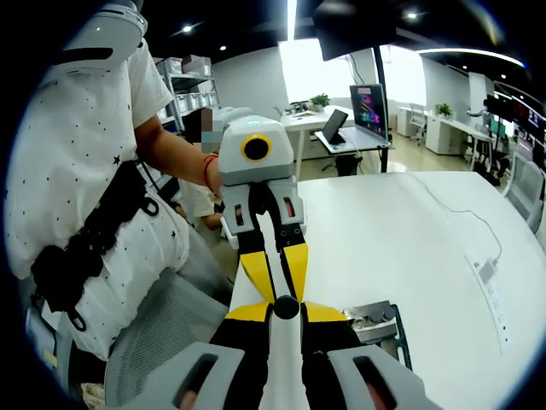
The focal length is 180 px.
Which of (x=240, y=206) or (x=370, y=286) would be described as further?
(x=370, y=286)

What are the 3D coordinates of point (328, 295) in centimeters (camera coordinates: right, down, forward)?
(9.2, 14.9, 31.4)

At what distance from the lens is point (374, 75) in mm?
2775

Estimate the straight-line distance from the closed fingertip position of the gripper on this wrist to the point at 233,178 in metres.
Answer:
0.13

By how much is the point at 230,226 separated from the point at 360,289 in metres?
0.28

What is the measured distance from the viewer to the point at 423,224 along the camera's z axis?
388 mm

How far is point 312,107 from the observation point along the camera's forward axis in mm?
2568

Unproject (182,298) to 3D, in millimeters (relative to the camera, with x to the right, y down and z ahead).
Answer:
(-173, 145, 265)

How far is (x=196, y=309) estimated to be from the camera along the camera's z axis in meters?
0.28

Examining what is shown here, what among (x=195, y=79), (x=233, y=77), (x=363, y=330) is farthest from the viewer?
(x=233, y=77)

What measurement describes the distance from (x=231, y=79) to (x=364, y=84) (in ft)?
13.12

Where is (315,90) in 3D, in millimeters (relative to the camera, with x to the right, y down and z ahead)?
(782, -2847, 3309)

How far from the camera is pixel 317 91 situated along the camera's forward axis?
3333 mm

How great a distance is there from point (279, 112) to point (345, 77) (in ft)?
5.93

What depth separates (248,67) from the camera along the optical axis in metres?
3.03

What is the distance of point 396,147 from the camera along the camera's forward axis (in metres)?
2.73

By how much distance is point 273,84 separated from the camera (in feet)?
10.74

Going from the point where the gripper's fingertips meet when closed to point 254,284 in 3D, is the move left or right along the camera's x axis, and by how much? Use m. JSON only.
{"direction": "left", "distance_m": 0.025}

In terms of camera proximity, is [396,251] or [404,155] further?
[404,155]

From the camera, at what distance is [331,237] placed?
0.43 m

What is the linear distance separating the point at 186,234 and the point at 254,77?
4.29 m

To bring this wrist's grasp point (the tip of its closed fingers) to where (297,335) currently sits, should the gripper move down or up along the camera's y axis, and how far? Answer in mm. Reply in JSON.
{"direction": "down", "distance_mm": 142}

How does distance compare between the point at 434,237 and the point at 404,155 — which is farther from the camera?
the point at 404,155

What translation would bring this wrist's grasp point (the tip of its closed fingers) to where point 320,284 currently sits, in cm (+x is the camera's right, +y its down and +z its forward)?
(7.5, 7.2, 21.1)

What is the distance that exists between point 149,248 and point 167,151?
0.19 metres

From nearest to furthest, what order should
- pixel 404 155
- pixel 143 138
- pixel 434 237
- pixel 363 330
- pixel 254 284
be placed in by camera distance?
pixel 254 284 → pixel 363 330 → pixel 143 138 → pixel 434 237 → pixel 404 155

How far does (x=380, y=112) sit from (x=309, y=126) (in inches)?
53.41
